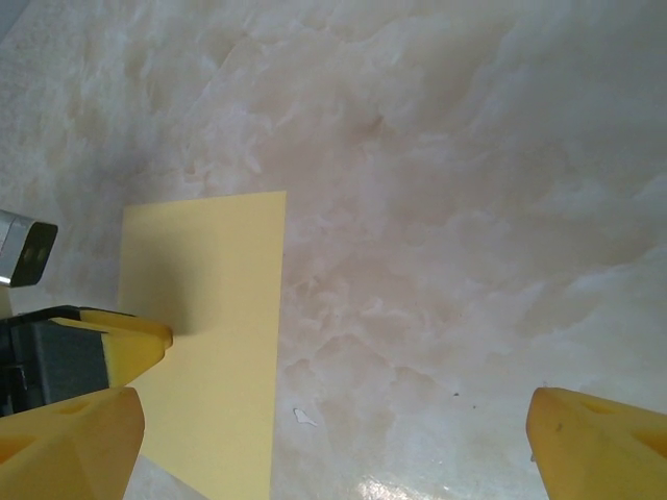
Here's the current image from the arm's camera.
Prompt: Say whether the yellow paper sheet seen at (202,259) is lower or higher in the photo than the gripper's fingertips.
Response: higher

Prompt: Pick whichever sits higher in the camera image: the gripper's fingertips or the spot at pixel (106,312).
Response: the spot at pixel (106,312)

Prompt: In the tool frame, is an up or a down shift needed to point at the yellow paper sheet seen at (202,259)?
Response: down

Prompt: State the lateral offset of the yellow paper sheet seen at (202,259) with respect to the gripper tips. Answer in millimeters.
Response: left: 89

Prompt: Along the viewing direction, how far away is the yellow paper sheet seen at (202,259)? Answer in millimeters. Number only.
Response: 278

